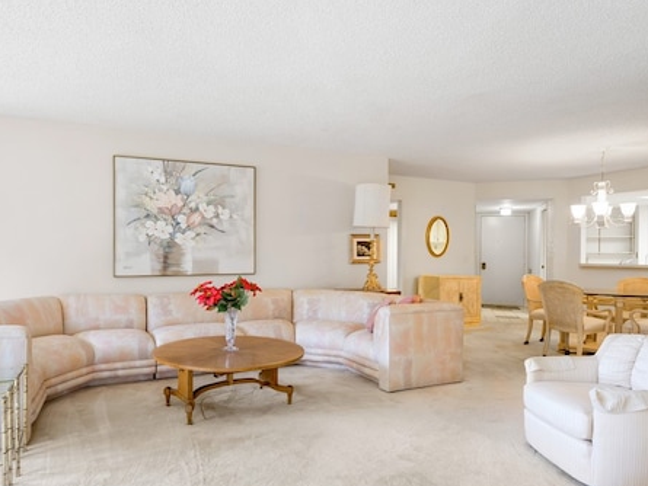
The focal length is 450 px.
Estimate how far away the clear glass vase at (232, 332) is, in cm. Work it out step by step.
Opposite edges: (233, 308), (228, 351)
Actual span ≈ 33.2 cm
Span in the image = sqrt((233 - 228)^2 + (351 - 308)^2) = 43 px
Distance = focal length * actual span / span in the image = 450 * 33.2 / 43 = 347.4 cm
